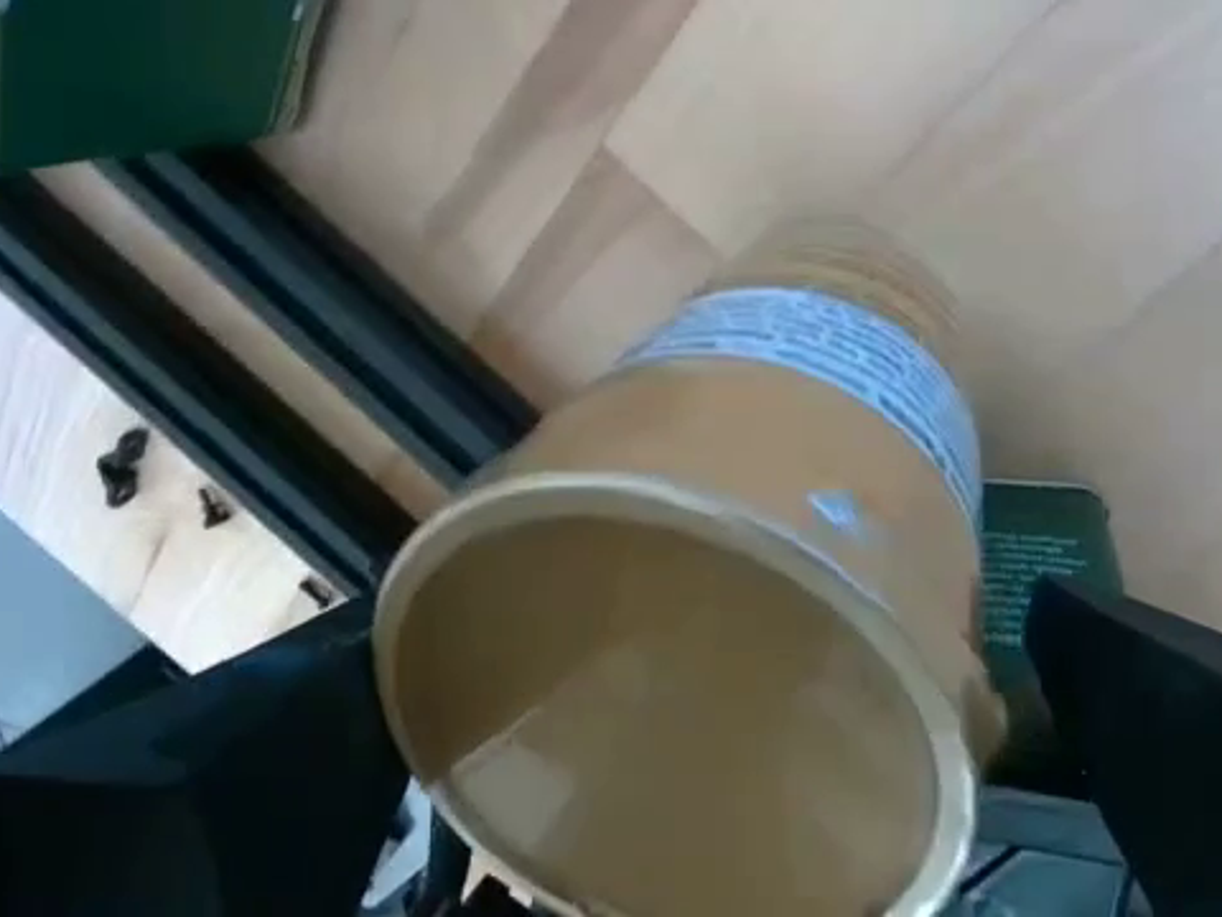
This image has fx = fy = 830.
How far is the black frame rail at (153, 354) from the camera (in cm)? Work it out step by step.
Physical span: about 2.8 cm
Edges: (119, 393), (187, 317)
Apparent span = sqrt((187 - 119)^2 + (393 - 317)^2) = 102 px
Distance from the camera = focal length * physical span / apparent span = 830 * 2.8 / 102 = 22.8 cm
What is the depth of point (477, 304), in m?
0.197
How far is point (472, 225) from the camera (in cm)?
18.8
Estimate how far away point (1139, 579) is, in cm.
17.2
